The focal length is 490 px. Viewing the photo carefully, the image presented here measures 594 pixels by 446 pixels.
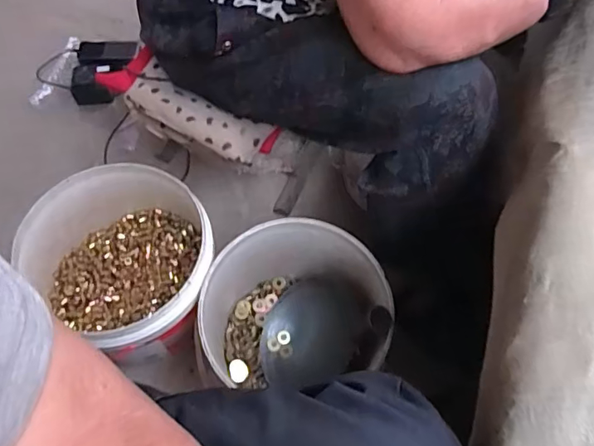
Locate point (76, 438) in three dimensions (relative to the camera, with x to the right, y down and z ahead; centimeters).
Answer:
(-7.4, 7.2, 16.5)

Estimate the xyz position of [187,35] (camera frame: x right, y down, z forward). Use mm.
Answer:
(-132, -225, 573)

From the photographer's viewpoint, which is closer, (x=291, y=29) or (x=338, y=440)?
(x=338, y=440)

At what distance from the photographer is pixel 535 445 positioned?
0.267 meters

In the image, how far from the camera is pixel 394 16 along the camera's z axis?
0.416 meters

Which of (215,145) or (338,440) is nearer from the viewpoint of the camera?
(338,440)

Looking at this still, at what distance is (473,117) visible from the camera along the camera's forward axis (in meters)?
0.451

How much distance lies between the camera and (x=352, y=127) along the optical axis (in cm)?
50.9

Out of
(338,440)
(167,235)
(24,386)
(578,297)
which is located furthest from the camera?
(167,235)

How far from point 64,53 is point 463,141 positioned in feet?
3.091

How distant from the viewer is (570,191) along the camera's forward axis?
1.136 feet

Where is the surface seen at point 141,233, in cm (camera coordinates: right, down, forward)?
(-24.5, 1.5, 76.1)

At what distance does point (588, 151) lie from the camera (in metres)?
0.362

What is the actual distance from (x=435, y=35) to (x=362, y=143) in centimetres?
14.2

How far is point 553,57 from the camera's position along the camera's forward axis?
44.6 centimetres

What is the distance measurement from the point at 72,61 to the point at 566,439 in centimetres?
111.9

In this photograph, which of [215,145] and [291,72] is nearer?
[291,72]

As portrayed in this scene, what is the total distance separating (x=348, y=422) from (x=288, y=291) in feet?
1.636

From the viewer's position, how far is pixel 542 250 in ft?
1.080

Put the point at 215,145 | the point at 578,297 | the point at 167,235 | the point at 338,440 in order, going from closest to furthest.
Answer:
the point at 338,440 < the point at 578,297 < the point at 215,145 < the point at 167,235

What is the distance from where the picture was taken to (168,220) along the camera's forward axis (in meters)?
0.757

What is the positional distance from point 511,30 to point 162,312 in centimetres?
47.5

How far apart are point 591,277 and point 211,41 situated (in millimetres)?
444
